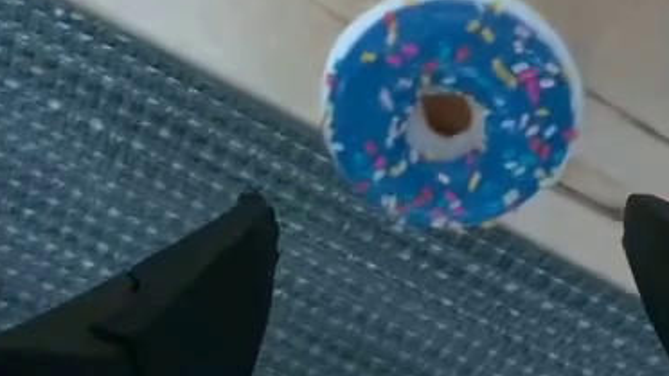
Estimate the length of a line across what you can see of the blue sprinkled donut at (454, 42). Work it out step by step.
Real size ≈ 4.7 cm
Edges: (324, 105), (581, 105)
Size in the image = 581 − 324 = 257 px
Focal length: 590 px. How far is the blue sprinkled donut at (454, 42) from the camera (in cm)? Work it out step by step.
Depth = focal length × real size / size in the image = 590 × 4.7 / 257 = 10.8 cm
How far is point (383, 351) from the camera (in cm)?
15.4
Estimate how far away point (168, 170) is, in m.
0.139
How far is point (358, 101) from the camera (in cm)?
10.8
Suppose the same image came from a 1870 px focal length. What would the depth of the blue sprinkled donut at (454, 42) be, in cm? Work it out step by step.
Depth = focal length × real size / size in the image = 1870 × 4.7 / 257 = 34.2 cm
